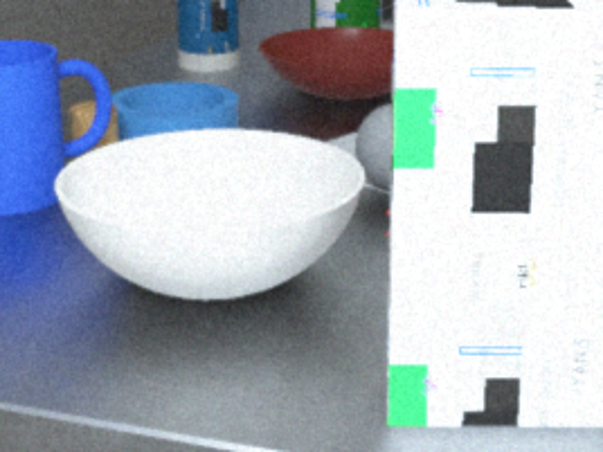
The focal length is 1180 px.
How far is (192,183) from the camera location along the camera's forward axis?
27.25 inches

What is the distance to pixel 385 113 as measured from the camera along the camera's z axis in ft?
2.392

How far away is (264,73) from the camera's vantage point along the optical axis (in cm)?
103.1

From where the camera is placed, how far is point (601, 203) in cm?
45.5

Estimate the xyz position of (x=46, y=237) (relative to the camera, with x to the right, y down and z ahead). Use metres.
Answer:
(-0.145, 0.006, 0.691)

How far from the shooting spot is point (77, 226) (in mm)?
585

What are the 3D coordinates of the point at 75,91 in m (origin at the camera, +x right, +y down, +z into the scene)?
(-0.185, -0.111, 0.978)

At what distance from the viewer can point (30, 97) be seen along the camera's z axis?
0.705 m

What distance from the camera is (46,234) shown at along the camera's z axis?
69.4 cm

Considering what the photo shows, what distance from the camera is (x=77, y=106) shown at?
2.611 feet

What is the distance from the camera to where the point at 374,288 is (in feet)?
2.037
